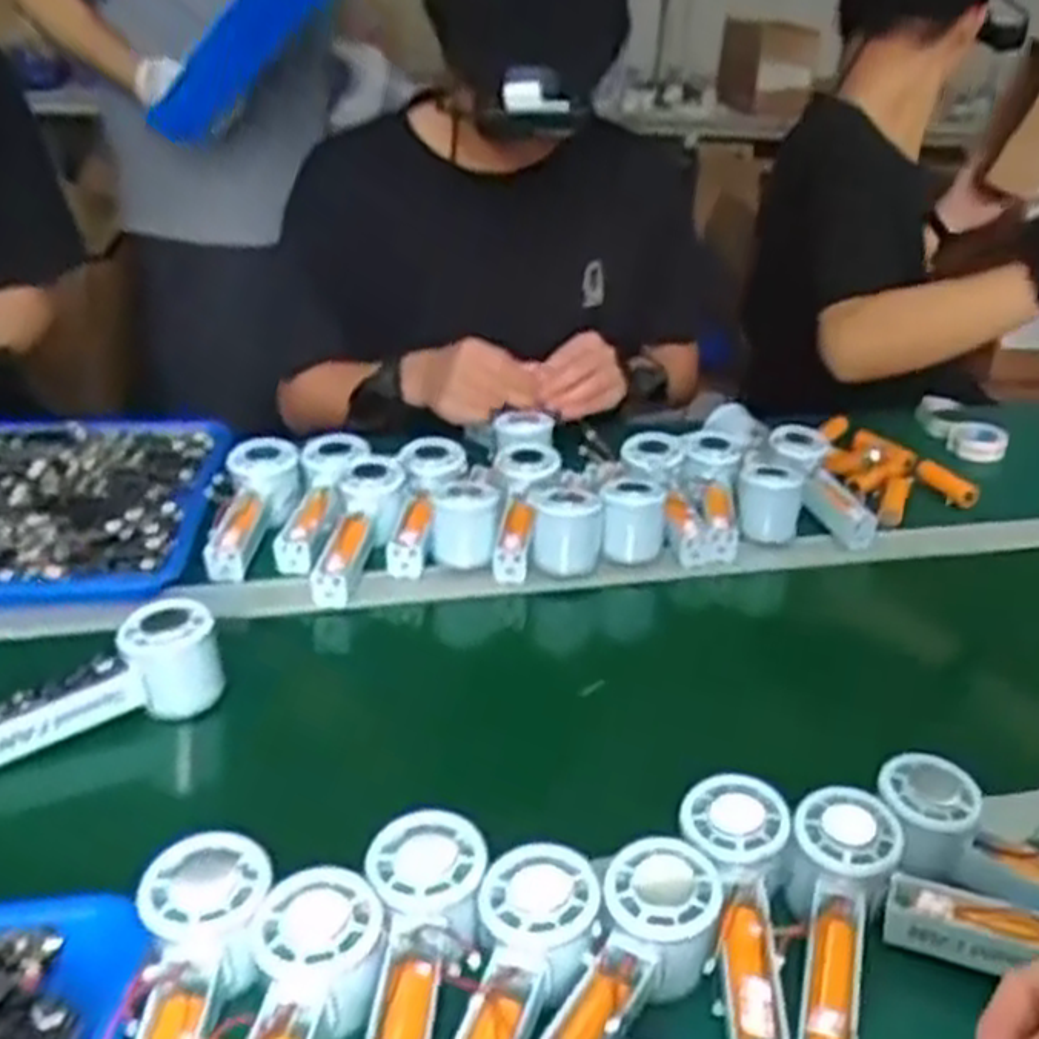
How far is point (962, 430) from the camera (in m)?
1.269
